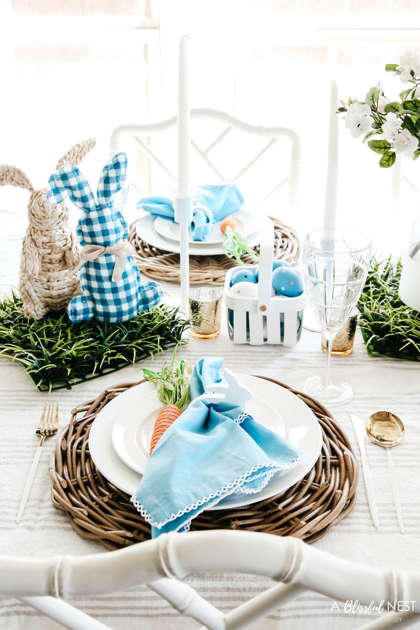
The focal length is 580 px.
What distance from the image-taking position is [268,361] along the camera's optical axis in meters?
0.96

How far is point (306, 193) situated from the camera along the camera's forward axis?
10.2 ft

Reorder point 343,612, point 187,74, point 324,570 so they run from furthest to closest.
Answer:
1. point 187,74
2. point 343,612
3. point 324,570

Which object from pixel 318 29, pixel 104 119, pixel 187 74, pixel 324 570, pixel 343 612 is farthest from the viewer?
pixel 104 119

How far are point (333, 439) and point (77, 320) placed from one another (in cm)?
49

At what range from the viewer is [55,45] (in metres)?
2.90

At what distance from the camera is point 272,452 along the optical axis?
0.67 metres

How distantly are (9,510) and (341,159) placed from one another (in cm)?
295

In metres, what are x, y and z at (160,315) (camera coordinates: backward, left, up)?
(-1.04, 0.09, 0.00)

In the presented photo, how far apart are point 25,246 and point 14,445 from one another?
0.39 meters

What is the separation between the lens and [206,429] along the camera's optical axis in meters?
0.70

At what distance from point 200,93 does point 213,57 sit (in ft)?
0.58

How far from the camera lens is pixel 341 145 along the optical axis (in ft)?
10.4

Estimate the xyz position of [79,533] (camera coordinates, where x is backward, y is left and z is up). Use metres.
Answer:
(-0.62, 0.14, -0.23)

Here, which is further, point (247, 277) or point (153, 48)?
point (153, 48)

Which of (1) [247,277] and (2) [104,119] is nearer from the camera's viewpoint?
(1) [247,277]

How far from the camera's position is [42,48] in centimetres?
291

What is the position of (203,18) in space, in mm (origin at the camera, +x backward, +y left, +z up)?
(-2664, 32, 1360)

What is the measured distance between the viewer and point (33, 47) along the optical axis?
2902mm

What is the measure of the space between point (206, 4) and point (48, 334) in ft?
7.24

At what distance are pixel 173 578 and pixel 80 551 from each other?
0.30 metres

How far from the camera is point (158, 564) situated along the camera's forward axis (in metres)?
0.34

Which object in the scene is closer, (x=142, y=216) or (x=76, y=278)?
(x=76, y=278)
